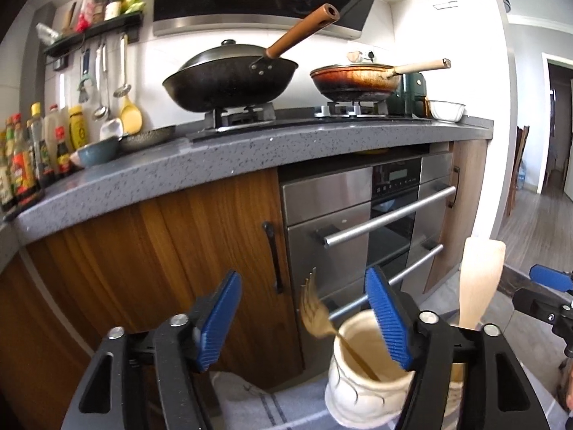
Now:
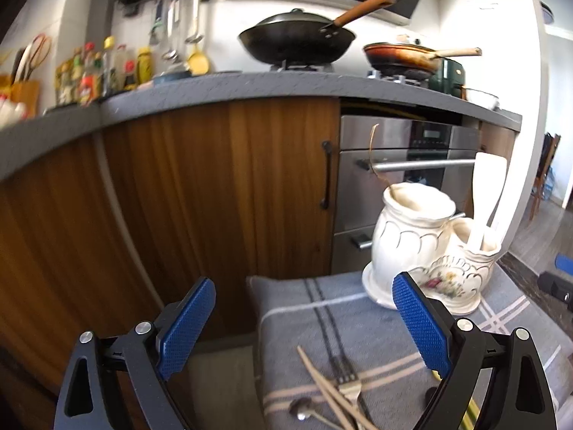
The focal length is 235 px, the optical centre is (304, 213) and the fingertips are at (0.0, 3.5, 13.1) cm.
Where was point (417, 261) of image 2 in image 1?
[382, 411]
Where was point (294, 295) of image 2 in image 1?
[255, 419]
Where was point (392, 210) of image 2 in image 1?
[342, 374]
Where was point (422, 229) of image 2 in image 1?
[383, 392]
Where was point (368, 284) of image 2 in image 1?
[331, 407]
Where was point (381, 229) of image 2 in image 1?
[334, 380]
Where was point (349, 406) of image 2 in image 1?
out of view
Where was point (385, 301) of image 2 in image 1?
[350, 423]
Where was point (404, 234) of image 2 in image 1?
[361, 396]
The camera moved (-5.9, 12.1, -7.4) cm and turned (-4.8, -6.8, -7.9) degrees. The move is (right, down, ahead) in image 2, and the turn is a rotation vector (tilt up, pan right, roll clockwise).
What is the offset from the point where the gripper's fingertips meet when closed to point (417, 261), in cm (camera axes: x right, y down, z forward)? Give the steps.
In image 1: (382, 411)
Lens distortion: too large to triangulate
Estimated depth: about 22.7 cm
Right of the camera: about 12.1 cm
Down from the camera: about 5.1 cm
Offset = (right, down, depth) - fingertips = (12.1, 5.1, 22.7) - (0.0, 3.5, 13.1) = (12.1, 1.6, 9.6) cm
Is that point where the fingertips would close? no
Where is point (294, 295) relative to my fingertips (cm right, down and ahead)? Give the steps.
In image 1: (255, 419)
Lens distortion: too large to triangulate
Estimated depth: about 31.3 cm
Right of the camera: about -1.4 cm
Down from the camera: about 11.4 cm
Offset = (right, down, depth) - fingertips = (-1.4, 11.4, 31.3) - (0.0, 3.5, 13.1) = (-1.4, 7.9, 18.2) cm
Is that point where the fingertips would close? no
